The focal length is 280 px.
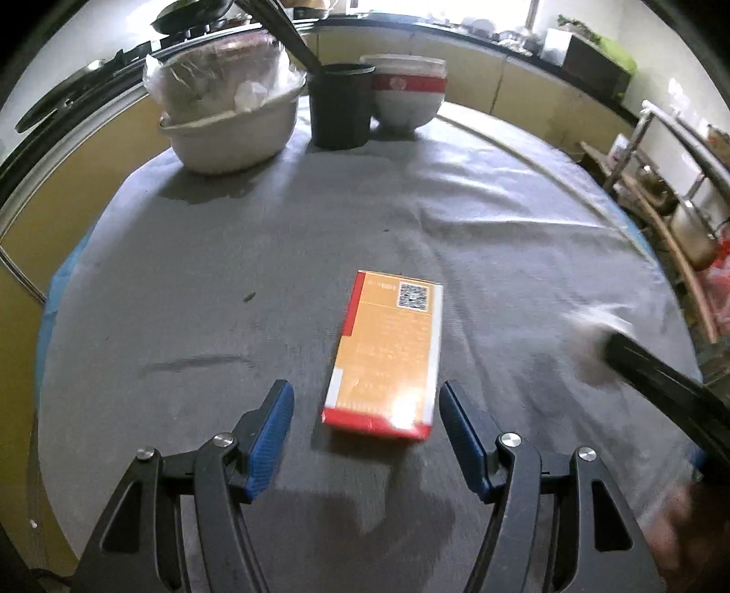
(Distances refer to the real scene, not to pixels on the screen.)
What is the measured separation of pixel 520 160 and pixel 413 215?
0.848ft

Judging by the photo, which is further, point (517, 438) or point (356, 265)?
point (356, 265)

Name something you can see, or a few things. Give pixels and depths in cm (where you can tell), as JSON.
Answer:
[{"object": "black utensil holder", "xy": [340, 106], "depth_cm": 25.0}, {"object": "grey tablecloth", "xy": [227, 273], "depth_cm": 19.6}, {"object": "covered white basin", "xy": [227, 119], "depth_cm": 18.7}, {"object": "metal rack", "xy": [682, 135]}]

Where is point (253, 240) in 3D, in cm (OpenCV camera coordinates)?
(-9.1, -5.9, 21.3)

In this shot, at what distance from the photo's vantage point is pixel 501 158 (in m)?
0.32

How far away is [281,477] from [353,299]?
107mm

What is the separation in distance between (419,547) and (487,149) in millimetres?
454

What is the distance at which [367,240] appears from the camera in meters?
0.22

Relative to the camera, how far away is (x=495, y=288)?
20.4 cm

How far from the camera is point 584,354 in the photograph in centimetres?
18.0

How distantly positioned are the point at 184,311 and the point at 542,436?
270 millimetres

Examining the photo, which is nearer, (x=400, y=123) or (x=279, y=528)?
(x=279, y=528)

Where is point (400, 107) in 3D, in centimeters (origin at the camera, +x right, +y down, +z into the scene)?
(4.4, -25.1, 27.4)

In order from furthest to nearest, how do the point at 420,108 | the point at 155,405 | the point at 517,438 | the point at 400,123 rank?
1. the point at 400,123
2. the point at 420,108
3. the point at 155,405
4. the point at 517,438

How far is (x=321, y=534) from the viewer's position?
11.8 cm

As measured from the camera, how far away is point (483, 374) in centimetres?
17.0

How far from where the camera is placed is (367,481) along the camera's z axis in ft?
0.44

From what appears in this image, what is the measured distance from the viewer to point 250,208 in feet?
0.76
